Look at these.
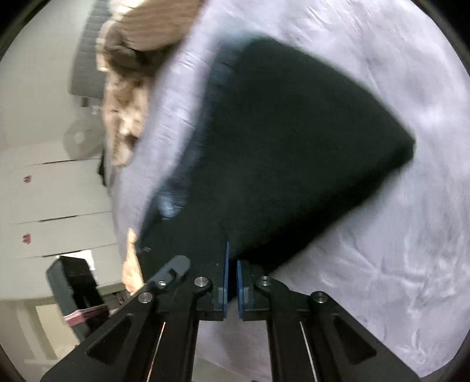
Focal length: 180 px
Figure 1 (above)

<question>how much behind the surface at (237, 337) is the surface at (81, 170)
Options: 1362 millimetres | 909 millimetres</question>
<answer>1362 millimetres</answer>
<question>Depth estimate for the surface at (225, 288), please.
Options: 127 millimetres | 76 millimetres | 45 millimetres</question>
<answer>76 millimetres</answer>
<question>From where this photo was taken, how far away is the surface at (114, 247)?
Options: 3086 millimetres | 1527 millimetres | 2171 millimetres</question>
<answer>1527 millimetres</answer>
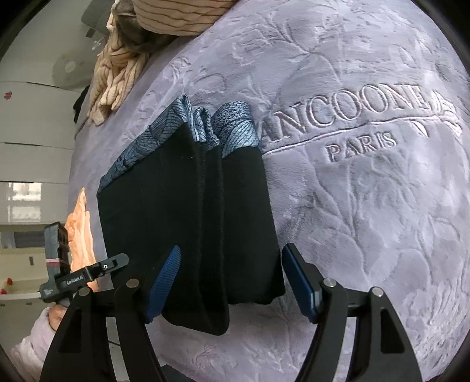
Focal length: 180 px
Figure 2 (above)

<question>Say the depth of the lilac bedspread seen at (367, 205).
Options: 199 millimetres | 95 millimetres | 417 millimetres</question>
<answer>95 millimetres</answer>
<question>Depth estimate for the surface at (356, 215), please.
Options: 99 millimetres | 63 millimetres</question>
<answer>99 millimetres</answer>
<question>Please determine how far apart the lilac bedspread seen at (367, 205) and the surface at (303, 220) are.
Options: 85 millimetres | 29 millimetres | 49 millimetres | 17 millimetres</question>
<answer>49 millimetres</answer>
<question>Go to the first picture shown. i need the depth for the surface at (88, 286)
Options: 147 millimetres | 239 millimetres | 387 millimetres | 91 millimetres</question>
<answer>147 millimetres</answer>
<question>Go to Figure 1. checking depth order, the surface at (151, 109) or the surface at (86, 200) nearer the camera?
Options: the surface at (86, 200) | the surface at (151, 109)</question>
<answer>the surface at (151, 109)</answer>
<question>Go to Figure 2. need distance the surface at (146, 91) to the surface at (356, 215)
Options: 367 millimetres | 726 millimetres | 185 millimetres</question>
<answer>367 millimetres</answer>
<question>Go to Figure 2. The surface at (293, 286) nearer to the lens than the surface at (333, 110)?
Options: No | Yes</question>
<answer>Yes</answer>
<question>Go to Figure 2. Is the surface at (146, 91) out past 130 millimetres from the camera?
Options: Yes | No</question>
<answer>Yes</answer>
